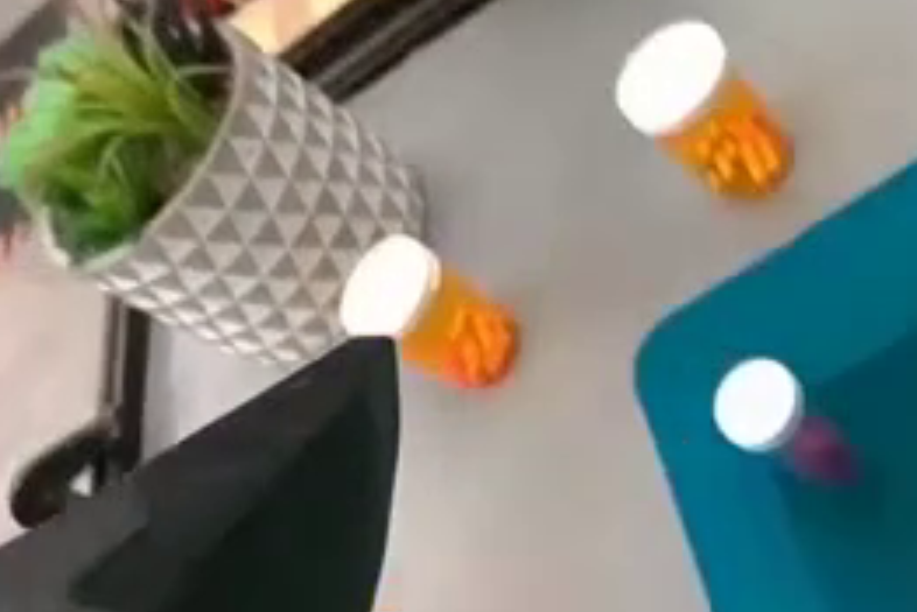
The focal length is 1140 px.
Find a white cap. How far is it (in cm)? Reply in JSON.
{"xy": [677, 68], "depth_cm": 41.5}
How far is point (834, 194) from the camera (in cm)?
42.6
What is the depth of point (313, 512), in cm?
8.2
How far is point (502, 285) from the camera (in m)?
0.502
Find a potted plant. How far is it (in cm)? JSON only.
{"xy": [208, 183], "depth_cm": 45.6}
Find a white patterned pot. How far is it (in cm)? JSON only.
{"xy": [302, 190], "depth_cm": 48.9}
